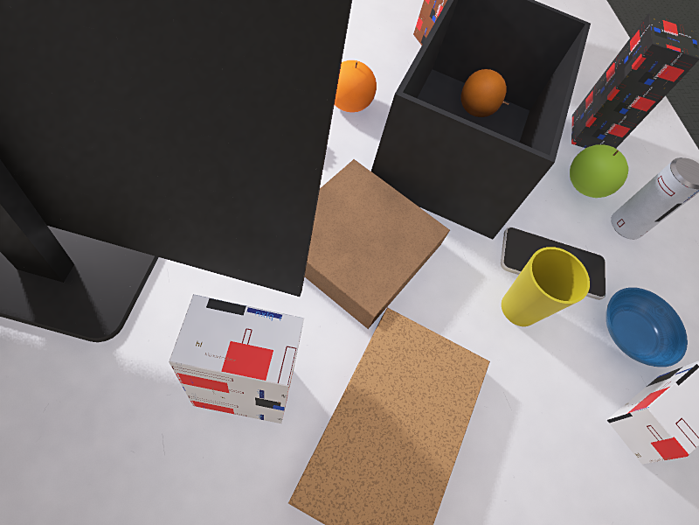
The can at <658, 199> is how far from the camera? Reply in plain English. The can at <658, 199> sits 66.1 cm from the camera.
Find the distance between the box at <662, 417> and the camera. Reply in plain English. The depth at the box at <662, 417> is 52.7 cm.
Which sits closer to the camera, the spot at <533, 114> or the spot at <38, 314>, in this frame? Reply in plain English. Comparing the spot at <533, 114> with the spot at <38, 314>, the nearer to the camera is the spot at <38, 314>.
Distance from the box at <662, 417> to the can at <658, 199>? Reply in plain English. The real-world distance between the can at <658, 199> and the box at <662, 417> is approximately 30.1 cm.
Give me the direct distance from the cup at <552, 279> to the spot at <533, 114>. Reply in plain English. A string stretched from the cup at <552, 279> to the spot at <533, 114> would measure 31.7 cm.
From the spot at <674, 361>, how far is the spot at <301, 39>? Reply in plain English. The Euclidean distance from the spot at <674, 361> to the spot at <301, 39> measures 61.9 cm.
